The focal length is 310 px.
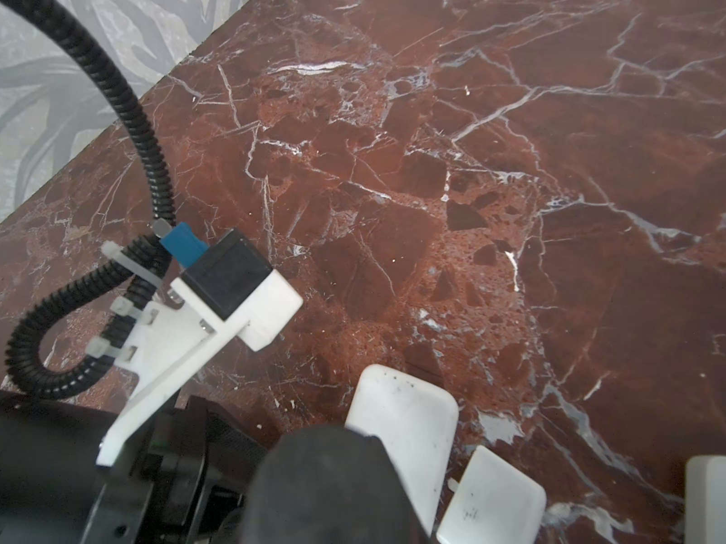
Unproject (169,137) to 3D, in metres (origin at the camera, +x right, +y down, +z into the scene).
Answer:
(-0.237, -0.154, 0.347)

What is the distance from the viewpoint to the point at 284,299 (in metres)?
0.132

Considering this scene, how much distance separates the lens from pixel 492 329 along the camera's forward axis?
199mm

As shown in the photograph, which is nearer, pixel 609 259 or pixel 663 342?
pixel 663 342

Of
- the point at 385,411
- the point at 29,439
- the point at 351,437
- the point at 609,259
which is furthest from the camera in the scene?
the point at 609,259

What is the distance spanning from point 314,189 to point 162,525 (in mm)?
232

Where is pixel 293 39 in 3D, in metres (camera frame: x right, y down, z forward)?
(-0.090, -0.278, 0.384)

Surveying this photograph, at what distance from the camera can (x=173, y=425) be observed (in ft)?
0.389

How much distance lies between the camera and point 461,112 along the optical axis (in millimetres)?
280

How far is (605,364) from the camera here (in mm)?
183

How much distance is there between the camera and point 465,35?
32.3 cm

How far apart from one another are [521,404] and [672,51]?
11.17 inches

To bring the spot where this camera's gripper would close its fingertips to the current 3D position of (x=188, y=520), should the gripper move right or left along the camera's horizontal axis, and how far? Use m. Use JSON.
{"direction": "left", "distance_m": 0.046}

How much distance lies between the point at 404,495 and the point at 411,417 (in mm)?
103

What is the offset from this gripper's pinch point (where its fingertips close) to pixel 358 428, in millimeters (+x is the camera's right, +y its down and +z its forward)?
(10, 30, 77)

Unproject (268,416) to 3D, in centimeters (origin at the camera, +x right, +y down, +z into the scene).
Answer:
(-6.3, 8.9, 19.4)

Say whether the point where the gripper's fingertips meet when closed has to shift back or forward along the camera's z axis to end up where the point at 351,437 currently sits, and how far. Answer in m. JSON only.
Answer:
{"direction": "back", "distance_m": 0.033}

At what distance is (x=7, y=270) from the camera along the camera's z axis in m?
0.300

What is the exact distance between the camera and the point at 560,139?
0.250 meters

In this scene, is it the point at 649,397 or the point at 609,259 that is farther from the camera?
the point at 609,259

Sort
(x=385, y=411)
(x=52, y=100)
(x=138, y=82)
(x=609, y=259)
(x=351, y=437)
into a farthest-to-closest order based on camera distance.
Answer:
(x=138, y=82) → (x=52, y=100) → (x=609, y=259) → (x=385, y=411) → (x=351, y=437)

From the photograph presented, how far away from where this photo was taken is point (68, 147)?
419mm

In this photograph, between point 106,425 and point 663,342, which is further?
point 663,342

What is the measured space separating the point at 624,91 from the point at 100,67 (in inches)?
13.20

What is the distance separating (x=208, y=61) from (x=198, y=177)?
20.8 centimetres

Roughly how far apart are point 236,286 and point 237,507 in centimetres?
7.9

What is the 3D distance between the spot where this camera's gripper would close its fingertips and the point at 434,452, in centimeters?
9.1
